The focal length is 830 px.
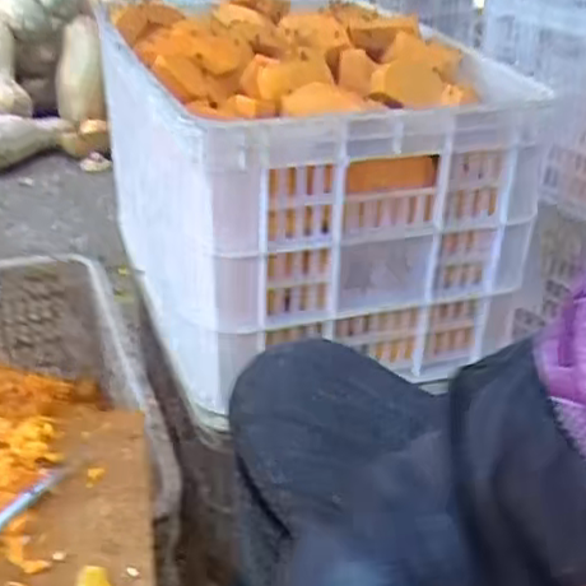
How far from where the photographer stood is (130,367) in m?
0.870

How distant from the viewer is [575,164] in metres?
1.191

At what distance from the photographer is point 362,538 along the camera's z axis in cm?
32.3

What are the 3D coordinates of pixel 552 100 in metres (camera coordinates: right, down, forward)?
(0.350, -0.260, 1.118)

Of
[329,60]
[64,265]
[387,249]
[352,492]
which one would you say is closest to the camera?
[352,492]

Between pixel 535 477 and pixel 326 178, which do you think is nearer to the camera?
pixel 535 477

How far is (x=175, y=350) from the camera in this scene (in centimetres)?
80.7

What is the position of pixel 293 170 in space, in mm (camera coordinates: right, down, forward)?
(1, -100, 674)

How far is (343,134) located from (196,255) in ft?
0.531

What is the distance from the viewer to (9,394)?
938 millimetres

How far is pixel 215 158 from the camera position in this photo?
65.6cm

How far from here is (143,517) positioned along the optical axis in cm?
64.9

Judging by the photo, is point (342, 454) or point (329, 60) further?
point (329, 60)

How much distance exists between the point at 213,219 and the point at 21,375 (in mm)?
426

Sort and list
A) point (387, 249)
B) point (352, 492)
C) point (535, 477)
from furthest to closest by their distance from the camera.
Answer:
point (387, 249), point (352, 492), point (535, 477)

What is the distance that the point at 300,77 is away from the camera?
2.600 ft

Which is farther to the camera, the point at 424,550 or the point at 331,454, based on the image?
the point at 331,454

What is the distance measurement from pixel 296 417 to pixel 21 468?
0.284 m

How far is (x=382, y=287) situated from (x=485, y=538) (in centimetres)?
46.1

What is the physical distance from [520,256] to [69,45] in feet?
5.306

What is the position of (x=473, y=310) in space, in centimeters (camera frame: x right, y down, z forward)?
(17.8, 1.7, 81.2)

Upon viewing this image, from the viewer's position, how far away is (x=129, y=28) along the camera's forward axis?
94.8 cm

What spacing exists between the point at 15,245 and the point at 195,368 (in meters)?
1.053
